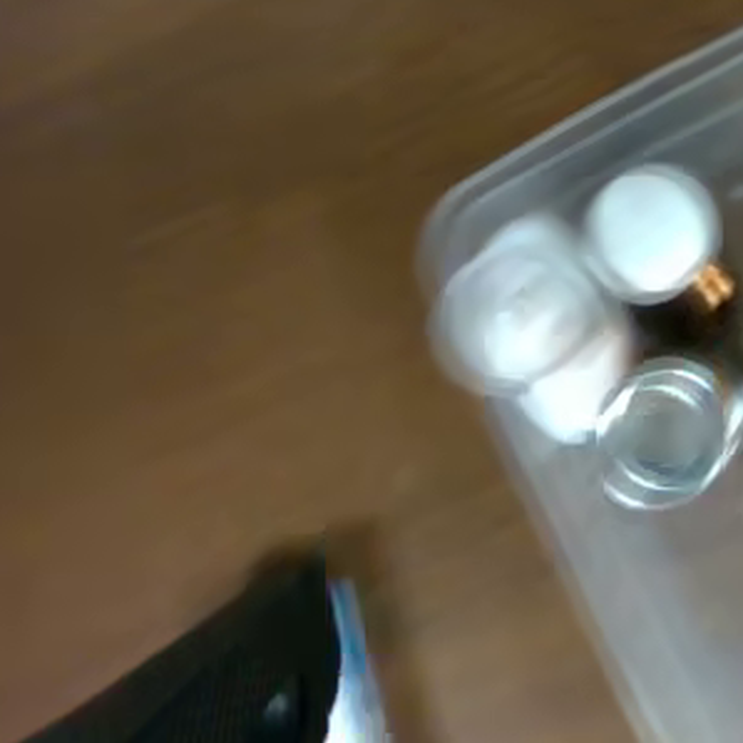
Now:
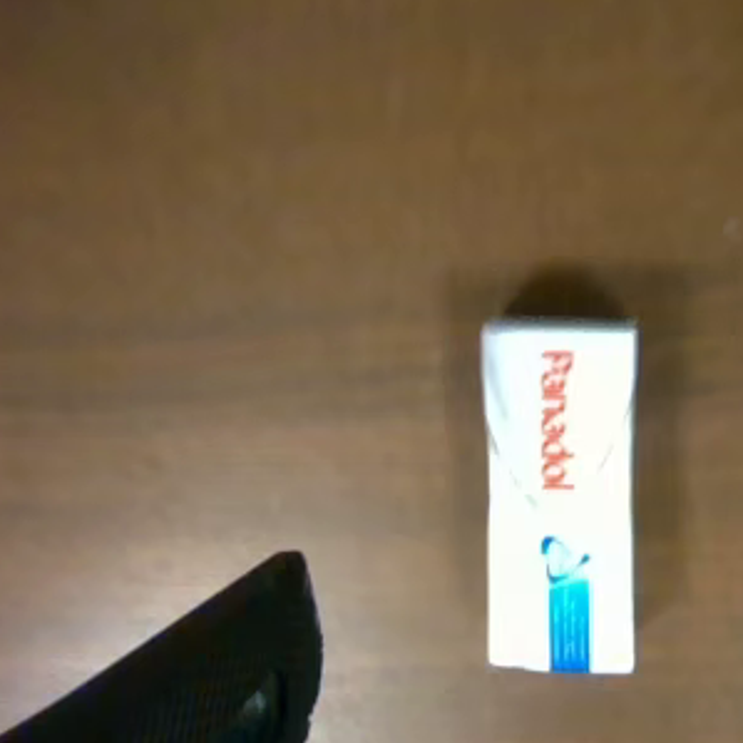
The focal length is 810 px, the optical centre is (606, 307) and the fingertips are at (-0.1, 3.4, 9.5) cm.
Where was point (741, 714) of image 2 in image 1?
out of view
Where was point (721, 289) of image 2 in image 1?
[409, 527]
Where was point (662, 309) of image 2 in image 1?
[370, 556]
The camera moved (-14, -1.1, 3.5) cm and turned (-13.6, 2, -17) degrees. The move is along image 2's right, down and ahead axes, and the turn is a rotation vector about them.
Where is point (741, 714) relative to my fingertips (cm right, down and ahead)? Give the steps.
In image 1: out of view, so can't triangulate
Depth: about 30.6 cm
Right of the camera: about 5.2 cm
Down from the camera: about 15.5 cm
From the fingertips = (right, down, depth) - fingertips = (5.2, 15.5, 30.6) - (-0.1, 3.4, 9.5) = (5.3, 12.1, 21.1) cm
Between the fingers? no
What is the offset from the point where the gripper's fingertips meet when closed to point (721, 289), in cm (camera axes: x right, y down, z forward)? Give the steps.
In image 1: (409, 527)
Lens distortion: small
Corrected for the turn = (409, 527) rotated by (13.6, -2, 17) degrees = (358, 264)
Shift in x = 358 - 721 = -363 px
Pixels from centre = 358 - 606 = -248 px
Depth = (focal length * move right - pixels from centre * move ahead) / shift = (810 * (-14) - (-248) * 3.5) / (-363) = (-11340 - (-868)) / (-363) = -10472 / (-363) = 28.8 cm
Right of the camera = (x - centre x) * depth / focal length = (721 - 606) * 28.8 / 810 = 4.1 cm
Down from the camera = (y - centre y) * depth / focal length = (289 - 307) * 28.8 / 810 = -0.6 cm
From the fingertips = (right, down, depth) - fingertips = (4.1, -0.6, 28.8) - (-0.1, 3.4, 9.5) = (4.2, -4.0, 19.3) cm
Between the fingers? no
